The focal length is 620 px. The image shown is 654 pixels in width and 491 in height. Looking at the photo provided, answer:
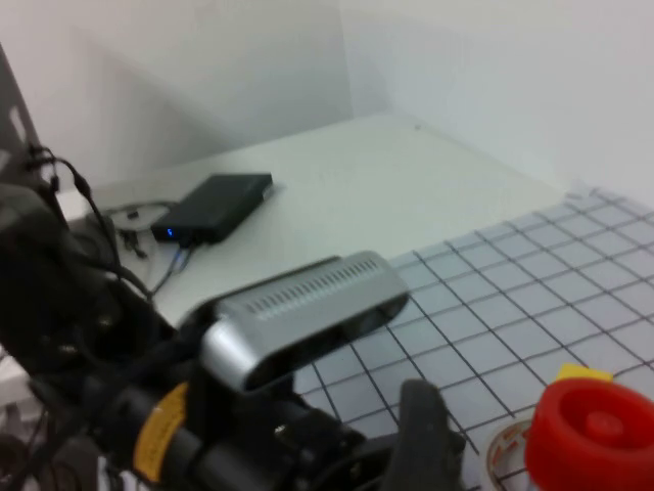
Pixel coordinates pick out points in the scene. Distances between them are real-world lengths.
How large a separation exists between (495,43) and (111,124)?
648 mm

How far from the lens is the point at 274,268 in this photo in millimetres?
717

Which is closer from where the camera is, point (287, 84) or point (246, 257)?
point (246, 257)

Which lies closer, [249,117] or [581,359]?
[581,359]

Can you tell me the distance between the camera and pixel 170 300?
27.31 inches

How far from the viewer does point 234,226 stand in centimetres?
82.1

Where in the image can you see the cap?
[598,435]

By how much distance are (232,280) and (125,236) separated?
228 millimetres

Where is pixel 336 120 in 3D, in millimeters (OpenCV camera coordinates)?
(35, -268, 1239)

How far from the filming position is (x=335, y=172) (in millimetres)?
933

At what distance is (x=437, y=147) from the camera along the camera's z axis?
943 millimetres

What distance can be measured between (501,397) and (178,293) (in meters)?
0.382

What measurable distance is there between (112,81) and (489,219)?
2.229 ft

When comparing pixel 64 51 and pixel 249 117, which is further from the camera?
pixel 249 117

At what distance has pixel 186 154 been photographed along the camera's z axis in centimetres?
114.0

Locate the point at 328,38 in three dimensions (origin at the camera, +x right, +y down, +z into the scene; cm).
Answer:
(1.8, -40.4, 116.1)

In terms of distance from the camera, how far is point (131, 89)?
105.9 cm

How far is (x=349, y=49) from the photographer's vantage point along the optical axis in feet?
3.965
